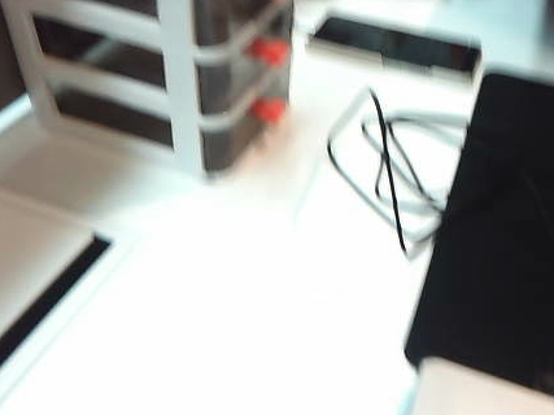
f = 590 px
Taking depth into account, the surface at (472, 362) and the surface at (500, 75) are 33 centimetres apart.
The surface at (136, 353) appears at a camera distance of 33 centimetres.
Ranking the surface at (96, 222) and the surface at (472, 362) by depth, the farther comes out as the surface at (96, 222).
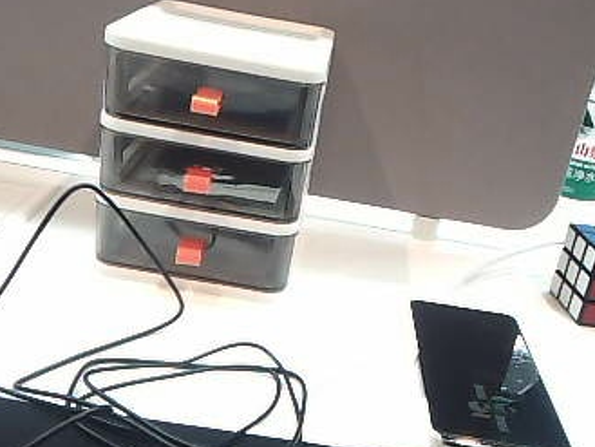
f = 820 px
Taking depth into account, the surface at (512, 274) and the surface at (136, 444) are 37 centimetres apart.
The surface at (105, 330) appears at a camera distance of 48 centimetres.
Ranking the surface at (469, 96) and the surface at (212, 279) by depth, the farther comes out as the surface at (469, 96).
